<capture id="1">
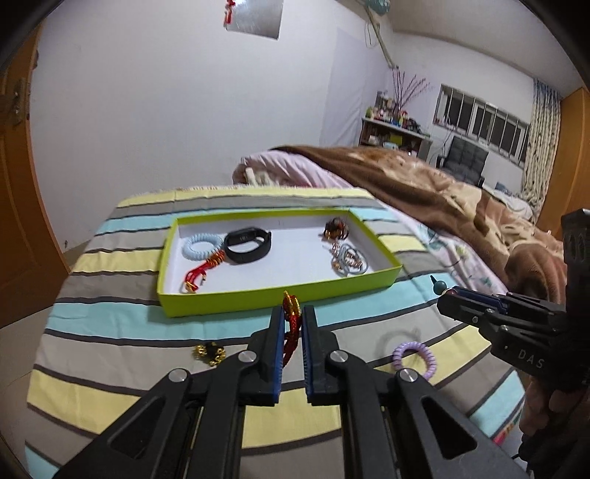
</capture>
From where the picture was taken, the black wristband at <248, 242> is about 315 mm away.
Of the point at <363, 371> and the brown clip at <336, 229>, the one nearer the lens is the point at <363, 371>.
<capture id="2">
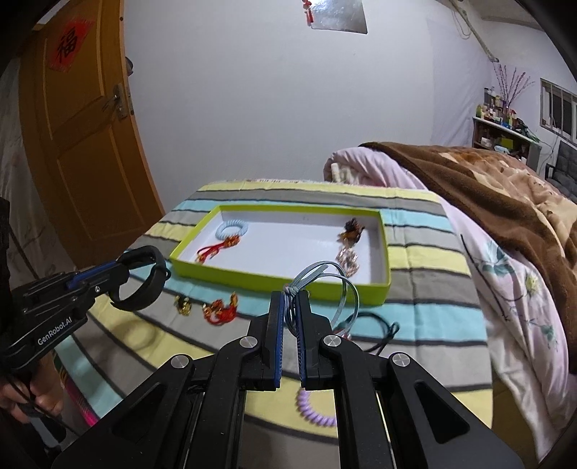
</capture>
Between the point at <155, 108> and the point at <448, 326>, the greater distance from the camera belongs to the point at <155, 108>.
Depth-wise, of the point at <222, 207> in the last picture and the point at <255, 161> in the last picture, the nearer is the point at <222, 207> in the last picture.
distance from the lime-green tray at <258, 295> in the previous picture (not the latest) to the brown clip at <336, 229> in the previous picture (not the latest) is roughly 178 mm
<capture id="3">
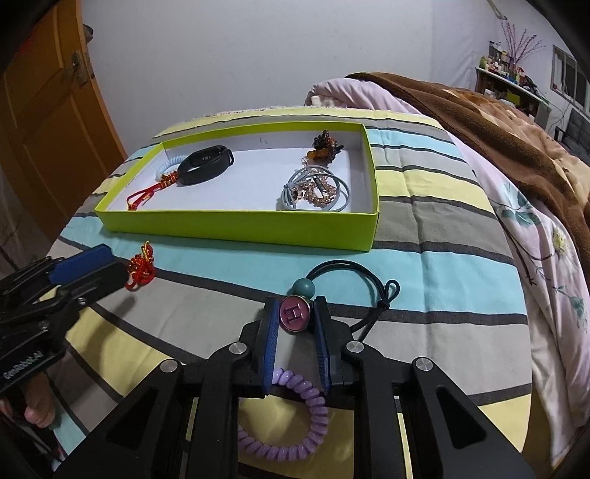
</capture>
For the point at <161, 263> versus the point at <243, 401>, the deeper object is the point at <161, 263>.
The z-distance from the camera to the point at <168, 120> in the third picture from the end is 933 mm.
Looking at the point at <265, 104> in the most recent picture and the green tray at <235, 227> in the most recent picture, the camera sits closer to the green tray at <235, 227> in the most recent picture.
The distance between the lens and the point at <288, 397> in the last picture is 97 mm.
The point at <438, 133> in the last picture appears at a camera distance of 260 mm.
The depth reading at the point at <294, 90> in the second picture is 1099 mm.
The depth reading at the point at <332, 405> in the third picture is 91 mm.
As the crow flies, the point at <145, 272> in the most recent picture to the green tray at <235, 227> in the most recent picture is 83 mm.
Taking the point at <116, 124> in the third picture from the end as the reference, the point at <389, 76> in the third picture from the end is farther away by 1180 mm.
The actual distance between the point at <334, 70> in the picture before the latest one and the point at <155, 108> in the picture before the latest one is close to 1108 mm.
